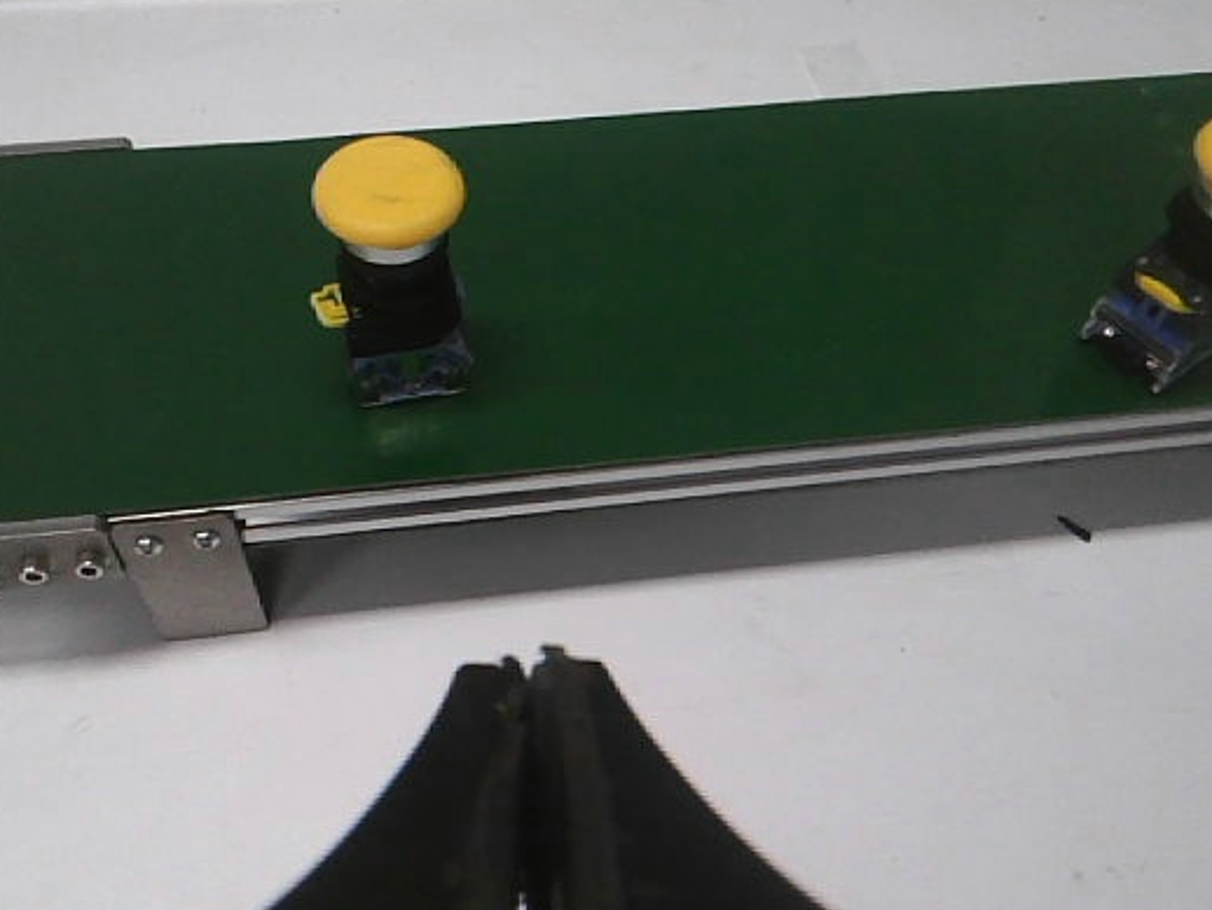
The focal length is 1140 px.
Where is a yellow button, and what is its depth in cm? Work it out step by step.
Position in the image: (389, 192)
Endpoints: (312, 192), (464, 192)
Span in pixels = 464 - 312 = 152 px
Physical span ≈ 3.8 cm
Depth = focal length · physical span / span in pixels = 1140 · 3.8 / 152 = 28.5 cm
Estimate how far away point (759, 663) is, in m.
0.369
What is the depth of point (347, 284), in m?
0.307
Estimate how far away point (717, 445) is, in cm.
33.0
